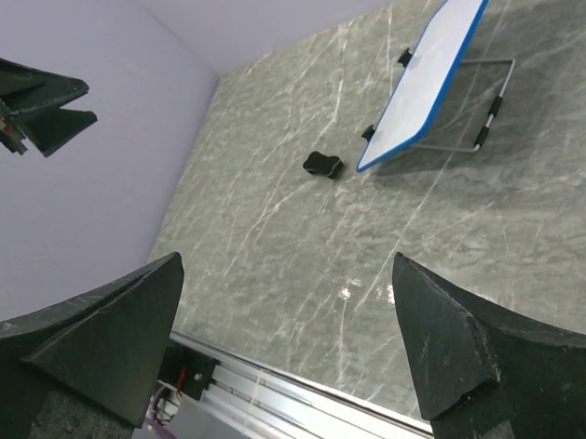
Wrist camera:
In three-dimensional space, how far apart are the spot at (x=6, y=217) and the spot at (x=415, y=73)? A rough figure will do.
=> ~799 millimeters.
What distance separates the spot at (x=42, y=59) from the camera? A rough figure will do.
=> ~772 millimeters.
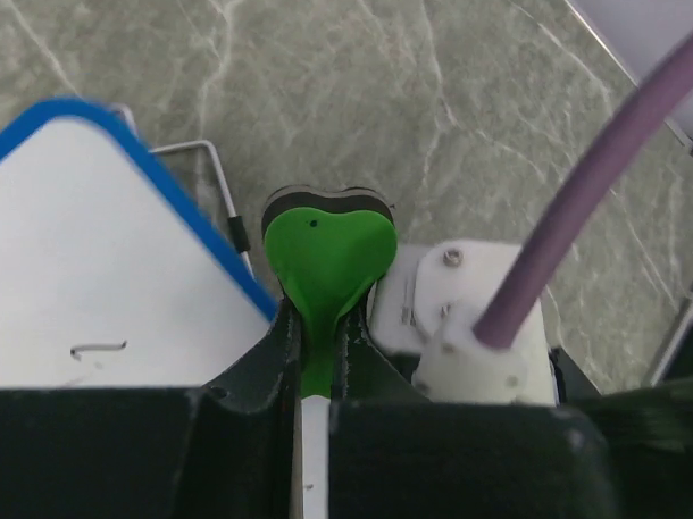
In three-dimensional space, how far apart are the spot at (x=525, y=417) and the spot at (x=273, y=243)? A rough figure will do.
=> ~94 millimeters.
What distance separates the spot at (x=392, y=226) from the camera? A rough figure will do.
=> ~120 millimeters.
